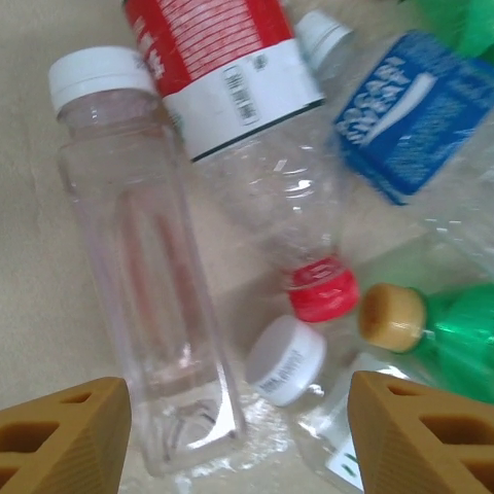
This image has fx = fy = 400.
Question: From the camera's point of view, which way should the gripper move to get away from the green bottle located at column 485, row 341, right or left?
Answer: left

Question: Poking the green bottle located at column 485, row 341 so it moves toward the image's vertical centre line: left or right side?
Answer: right

